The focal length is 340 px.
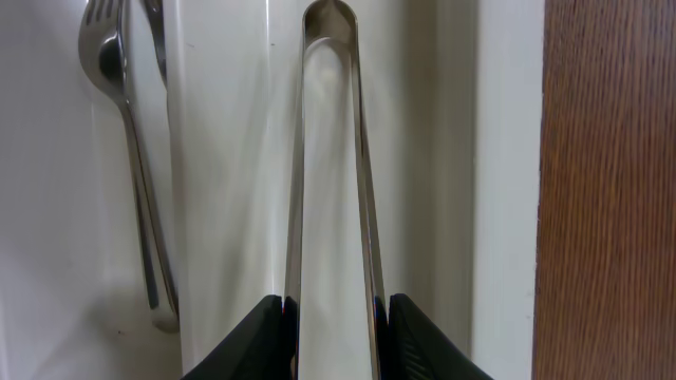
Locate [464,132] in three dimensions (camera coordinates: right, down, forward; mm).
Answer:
(36, -17, 98)

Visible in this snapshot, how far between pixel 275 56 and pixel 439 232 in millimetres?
102

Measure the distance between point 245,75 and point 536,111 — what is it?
106 mm

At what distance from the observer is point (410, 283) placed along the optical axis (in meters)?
0.144

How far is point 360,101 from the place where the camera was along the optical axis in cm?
13.8

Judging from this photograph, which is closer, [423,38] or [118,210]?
[423,38]

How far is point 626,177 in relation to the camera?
4.95 inches

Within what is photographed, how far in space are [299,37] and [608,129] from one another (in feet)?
0.410

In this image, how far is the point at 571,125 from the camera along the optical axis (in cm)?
12.8

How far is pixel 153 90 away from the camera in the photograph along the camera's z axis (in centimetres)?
16.9

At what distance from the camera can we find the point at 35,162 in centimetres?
16.2

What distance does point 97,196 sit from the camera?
185mm

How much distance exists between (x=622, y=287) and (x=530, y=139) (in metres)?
0.088

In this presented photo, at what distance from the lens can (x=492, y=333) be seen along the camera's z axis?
0.094m

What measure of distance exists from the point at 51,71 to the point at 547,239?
23.9 cm

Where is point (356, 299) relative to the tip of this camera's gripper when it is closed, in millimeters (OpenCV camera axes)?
(8, 13, 53)

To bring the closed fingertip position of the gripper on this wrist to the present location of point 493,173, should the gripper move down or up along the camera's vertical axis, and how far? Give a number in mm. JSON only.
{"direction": "up", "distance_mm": 38}

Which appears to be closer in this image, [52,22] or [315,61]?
[315,61]

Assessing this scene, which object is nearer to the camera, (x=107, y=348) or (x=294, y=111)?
(x=294, y=111)

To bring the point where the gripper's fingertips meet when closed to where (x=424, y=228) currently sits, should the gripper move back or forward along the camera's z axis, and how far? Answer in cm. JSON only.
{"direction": "forward", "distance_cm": 4.4}

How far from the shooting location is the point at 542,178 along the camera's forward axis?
0.436 ft

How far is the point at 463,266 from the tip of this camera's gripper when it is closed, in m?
0.038

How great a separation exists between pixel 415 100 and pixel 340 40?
39mm

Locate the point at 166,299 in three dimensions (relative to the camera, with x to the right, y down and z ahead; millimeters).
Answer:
(-92, 58, 181)

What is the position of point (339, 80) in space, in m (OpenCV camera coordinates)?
(0.000, -0.045, 0.141)
